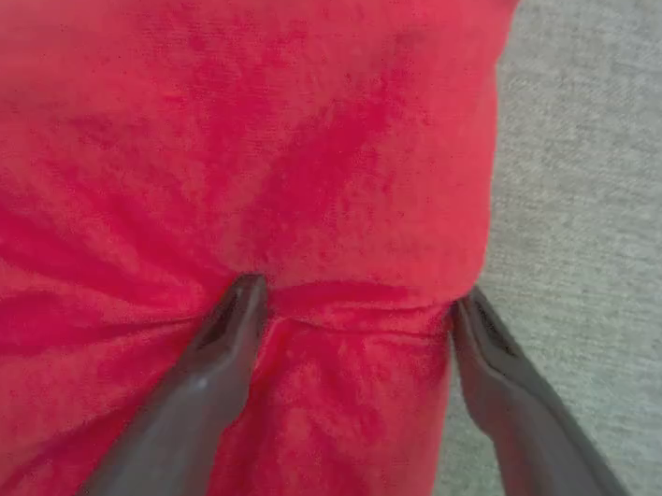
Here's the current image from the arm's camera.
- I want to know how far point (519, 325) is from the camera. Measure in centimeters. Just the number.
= 9.5
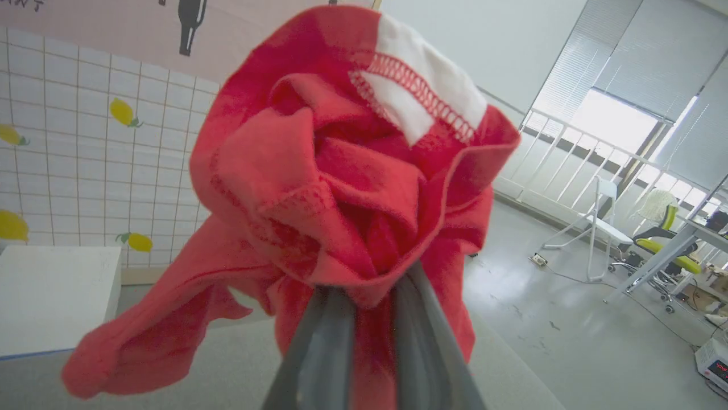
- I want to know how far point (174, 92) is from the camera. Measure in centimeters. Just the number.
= 59.4
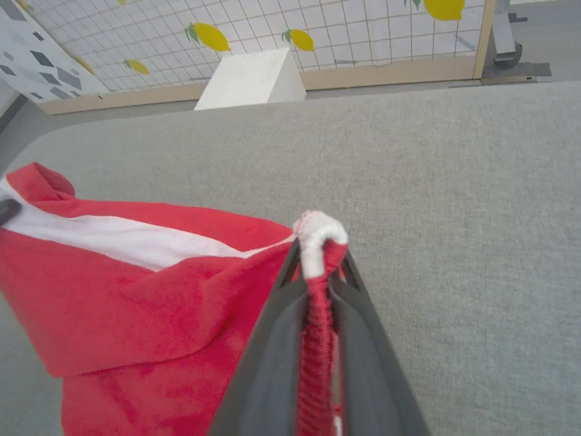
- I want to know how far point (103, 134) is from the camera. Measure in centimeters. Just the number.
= 44.8
